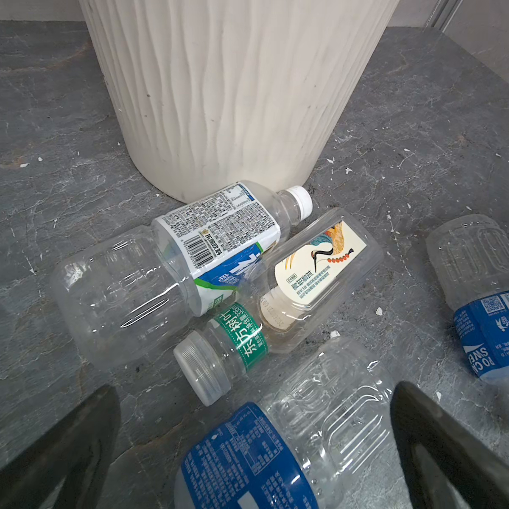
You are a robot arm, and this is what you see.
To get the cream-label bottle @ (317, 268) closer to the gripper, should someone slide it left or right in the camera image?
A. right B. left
B

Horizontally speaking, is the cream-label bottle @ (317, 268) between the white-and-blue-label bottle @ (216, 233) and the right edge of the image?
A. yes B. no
A

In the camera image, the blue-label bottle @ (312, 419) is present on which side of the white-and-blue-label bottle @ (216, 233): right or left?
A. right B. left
A

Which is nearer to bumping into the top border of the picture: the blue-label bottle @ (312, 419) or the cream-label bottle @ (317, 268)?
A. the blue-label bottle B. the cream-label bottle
B

